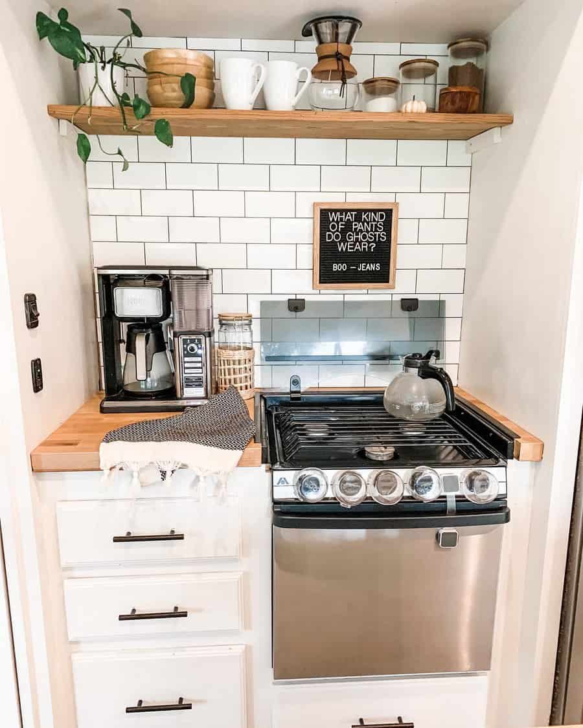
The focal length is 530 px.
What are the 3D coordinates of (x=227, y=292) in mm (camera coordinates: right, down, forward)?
(-218, -243, 1804)

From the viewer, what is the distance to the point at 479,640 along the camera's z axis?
1.36 metres

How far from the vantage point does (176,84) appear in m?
1.44

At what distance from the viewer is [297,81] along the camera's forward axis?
1479 mm

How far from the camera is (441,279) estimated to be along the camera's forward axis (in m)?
1.85

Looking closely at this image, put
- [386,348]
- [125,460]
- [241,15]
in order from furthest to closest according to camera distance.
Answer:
1. [386,348]
2. [241,15]
3. [125,460]

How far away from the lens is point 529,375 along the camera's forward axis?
1.39 meters

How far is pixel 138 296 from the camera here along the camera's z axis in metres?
1.56

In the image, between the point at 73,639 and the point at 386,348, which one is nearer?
the point at 73,639

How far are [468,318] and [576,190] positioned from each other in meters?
0.68

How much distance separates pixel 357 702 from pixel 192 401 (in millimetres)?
944

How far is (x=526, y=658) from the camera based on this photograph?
1402 mm

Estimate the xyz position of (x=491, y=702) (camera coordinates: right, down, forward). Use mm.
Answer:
(560, 946, 1474)

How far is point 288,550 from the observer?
1282 millimetres

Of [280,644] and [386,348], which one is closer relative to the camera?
[280,644]

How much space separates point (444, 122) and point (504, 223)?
0.33m

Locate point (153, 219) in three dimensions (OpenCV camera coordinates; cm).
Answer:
(-45, -48, 174)

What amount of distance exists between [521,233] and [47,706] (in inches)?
68.8

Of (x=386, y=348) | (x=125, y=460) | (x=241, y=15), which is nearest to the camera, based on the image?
(x=125, y=460)

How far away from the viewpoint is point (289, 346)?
1.85m

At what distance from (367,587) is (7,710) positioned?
96 centimetres

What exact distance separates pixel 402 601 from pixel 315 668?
0.28 m

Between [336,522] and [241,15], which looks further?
[241,15]
